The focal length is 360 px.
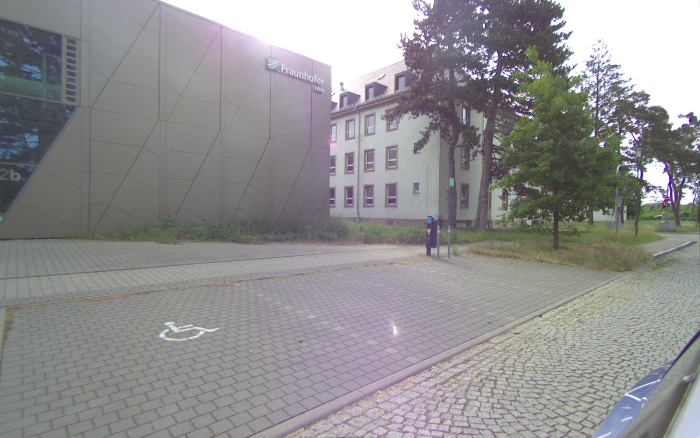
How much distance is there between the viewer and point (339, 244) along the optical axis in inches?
586

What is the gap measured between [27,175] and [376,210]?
2680cm

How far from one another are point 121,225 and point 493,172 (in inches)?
1096

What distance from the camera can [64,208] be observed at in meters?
13.6

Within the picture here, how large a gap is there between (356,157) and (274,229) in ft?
74.7

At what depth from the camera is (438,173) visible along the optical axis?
3026 cm

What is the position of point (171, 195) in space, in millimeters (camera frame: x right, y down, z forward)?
(-7748, -833, 16178)

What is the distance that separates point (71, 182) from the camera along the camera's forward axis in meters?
13.8

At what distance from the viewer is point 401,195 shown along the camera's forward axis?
1306 inches

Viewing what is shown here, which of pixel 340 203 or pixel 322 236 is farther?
pixel 340 203

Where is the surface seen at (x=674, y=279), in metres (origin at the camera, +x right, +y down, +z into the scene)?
(8.33, 1.56, 9.16)

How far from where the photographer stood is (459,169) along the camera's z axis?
32130mm

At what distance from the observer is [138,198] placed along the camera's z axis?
15272 mm

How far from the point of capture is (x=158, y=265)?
8.82 m

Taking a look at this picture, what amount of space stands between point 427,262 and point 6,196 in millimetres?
14505

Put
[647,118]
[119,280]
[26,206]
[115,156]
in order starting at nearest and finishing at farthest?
1. [119,280]
2. [26,206]
3. [115,156]
4. [647,118]

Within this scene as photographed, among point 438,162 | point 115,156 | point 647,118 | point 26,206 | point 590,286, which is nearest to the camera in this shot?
point 590,286

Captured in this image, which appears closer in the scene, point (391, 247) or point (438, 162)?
point (391, 247)

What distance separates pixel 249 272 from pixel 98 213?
9.76 meters

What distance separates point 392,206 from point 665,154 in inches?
1538

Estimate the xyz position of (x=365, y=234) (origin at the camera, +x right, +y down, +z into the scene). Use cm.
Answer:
(93, 85, 1643)

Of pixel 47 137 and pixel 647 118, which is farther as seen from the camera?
pixel 647 118

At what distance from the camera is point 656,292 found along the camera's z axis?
289 inches
